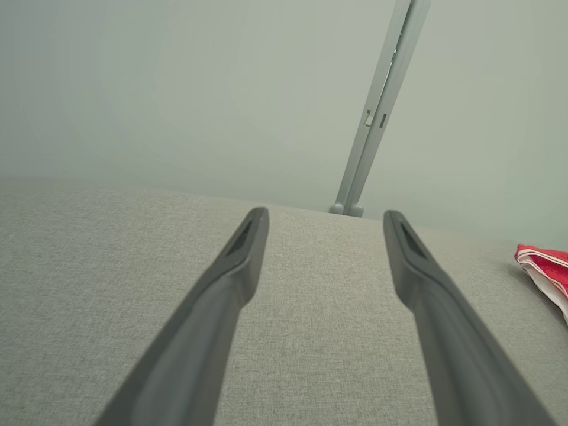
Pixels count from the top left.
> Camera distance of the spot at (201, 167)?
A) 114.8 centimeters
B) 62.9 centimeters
B)
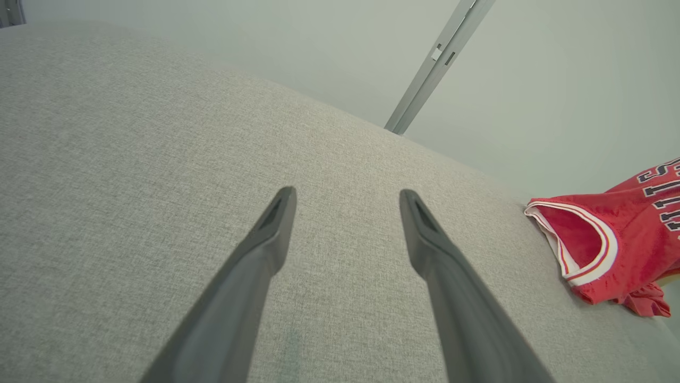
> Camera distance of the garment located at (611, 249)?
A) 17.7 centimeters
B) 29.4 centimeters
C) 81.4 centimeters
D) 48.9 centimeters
B)
